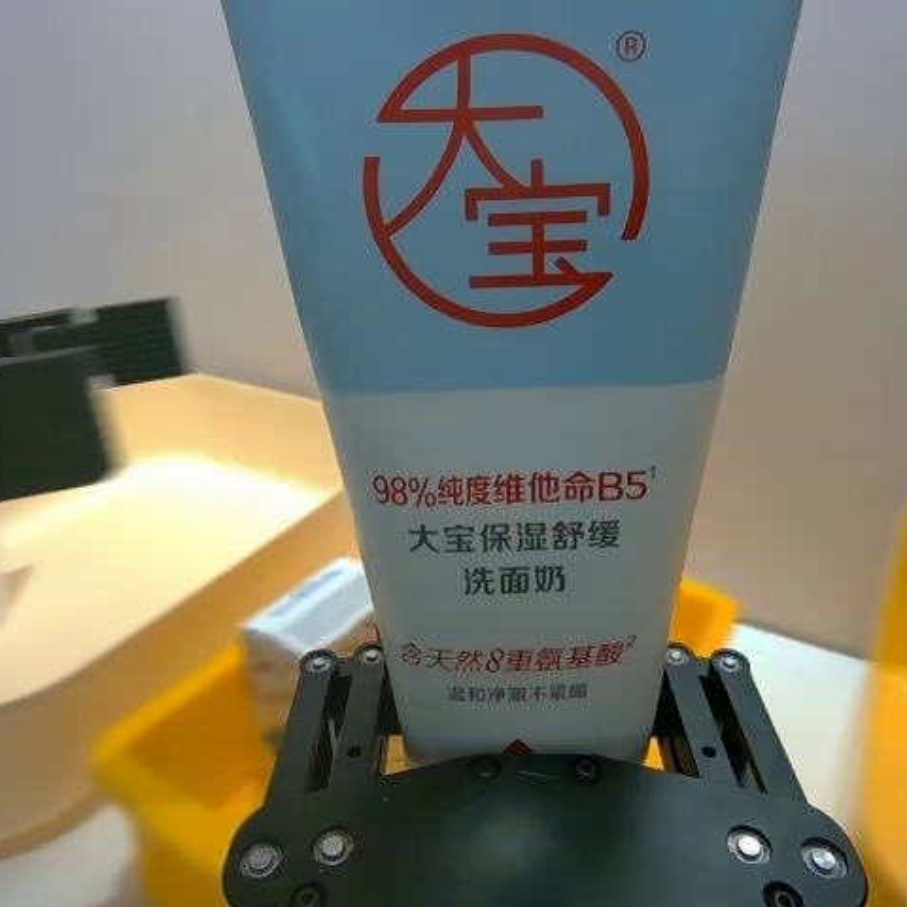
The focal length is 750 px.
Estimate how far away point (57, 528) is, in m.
0.51
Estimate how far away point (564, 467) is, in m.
0.10
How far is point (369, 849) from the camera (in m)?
0.11
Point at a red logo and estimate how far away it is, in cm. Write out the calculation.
Location: (543, 203)
Edge pixels: (363, 181), (649, 181)
Size in pixels = 649 − 363 = 286 px
Actual size ≈ 2.9 cm
Distance = focal length × actual size / size in pixels = 750 × 2.9 / 286 = 7.6 cm
